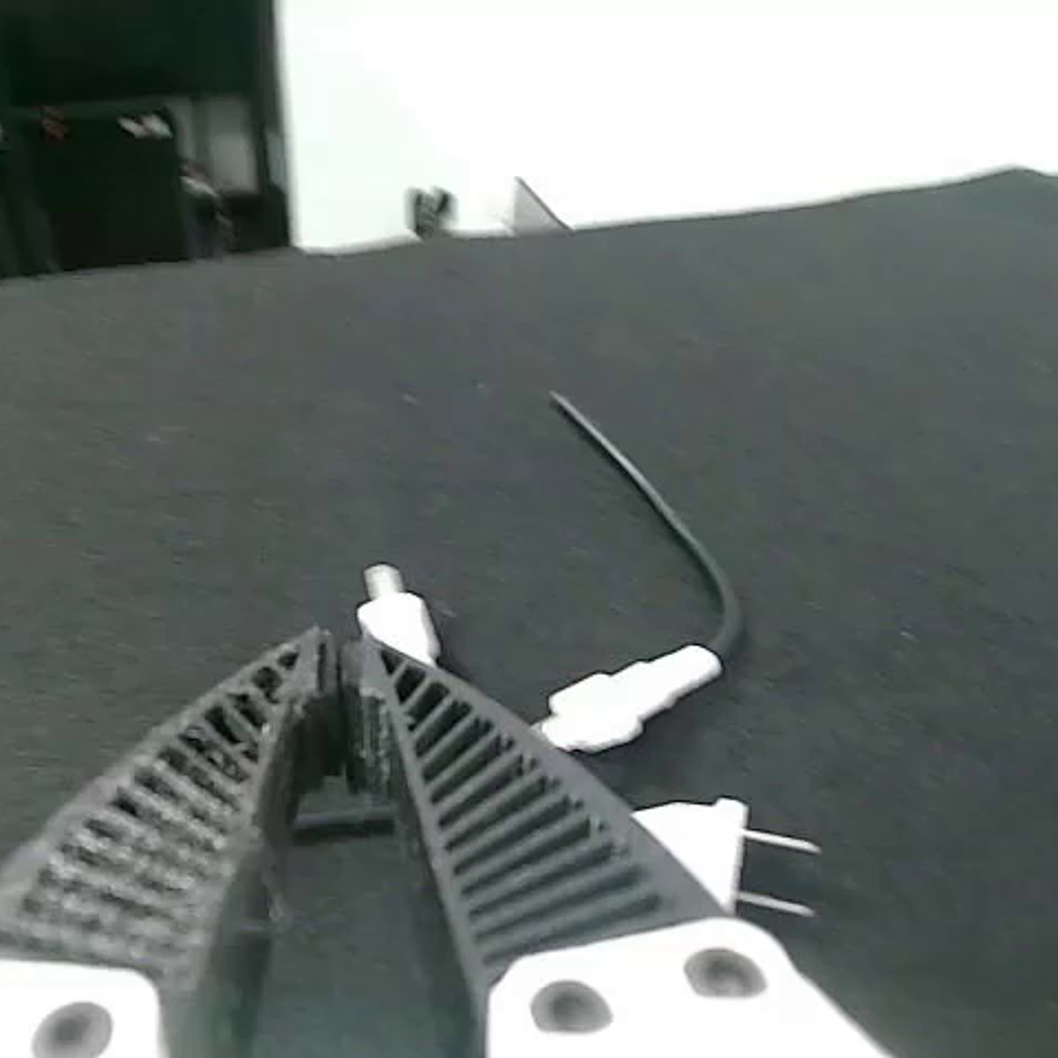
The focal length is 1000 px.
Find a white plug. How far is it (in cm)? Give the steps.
Position in the image: (602, 710)
Opposite edges: (622, 670), (640, 731)
Size in the image = √((640 − 622)² + (731 − 670)²) = 64 px
Physical size ≈ 1.6 cm
Distance from the camera = focal length × physical size ÷ size in the image = 1000 × 1.6 ÷ 64 = 25.0 cm
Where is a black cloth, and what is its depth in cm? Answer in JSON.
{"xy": [137, 474], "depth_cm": 33.2}
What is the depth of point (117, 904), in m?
0.086
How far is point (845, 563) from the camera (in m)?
0.294
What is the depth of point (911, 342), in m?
0.384
